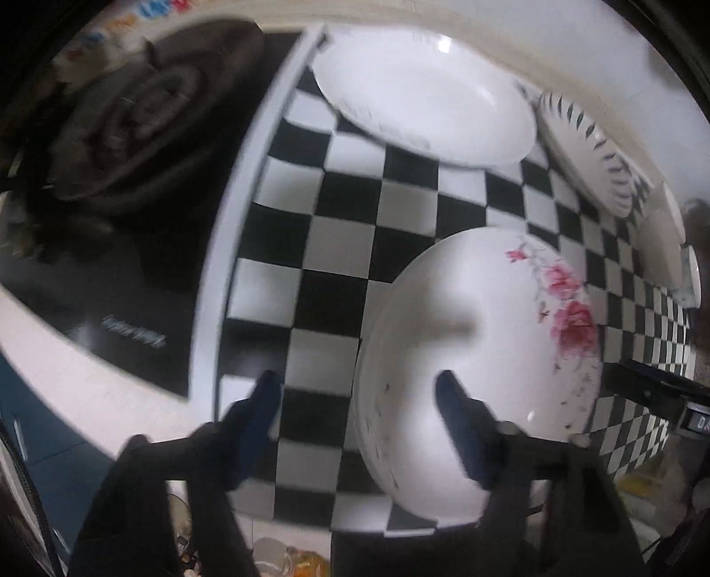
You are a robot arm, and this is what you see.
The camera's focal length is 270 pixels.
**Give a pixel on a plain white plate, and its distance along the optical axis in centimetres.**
426,98, 22.7 cm

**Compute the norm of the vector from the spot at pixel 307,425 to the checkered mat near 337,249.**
13.2 cm

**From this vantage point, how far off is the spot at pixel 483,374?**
18.3 cm

